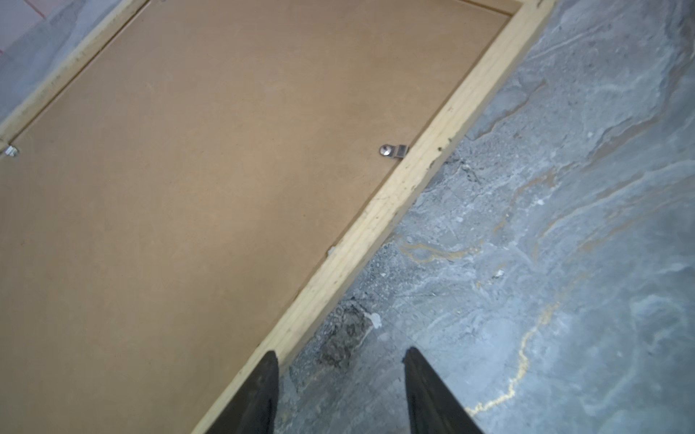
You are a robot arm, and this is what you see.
the spot at (250, 295) depth value (cm):
14.6
the plain brown backing board at (206, 169) camera range (cm):
17.9
